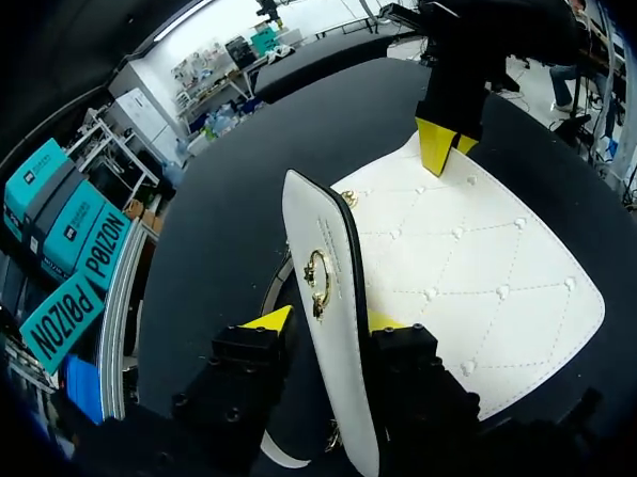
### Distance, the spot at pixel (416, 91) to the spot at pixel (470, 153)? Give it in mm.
About 201 millimetres, straight-line.

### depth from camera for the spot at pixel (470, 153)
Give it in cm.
Depth: 20 centimetres.

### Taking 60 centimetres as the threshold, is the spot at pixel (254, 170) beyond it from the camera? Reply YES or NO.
NO

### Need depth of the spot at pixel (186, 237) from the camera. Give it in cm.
Estimated at 36 centimetres.

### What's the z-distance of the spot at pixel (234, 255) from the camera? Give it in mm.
Close to 271 millimetres.

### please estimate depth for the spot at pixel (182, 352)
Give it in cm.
Close to 22 centimetres.

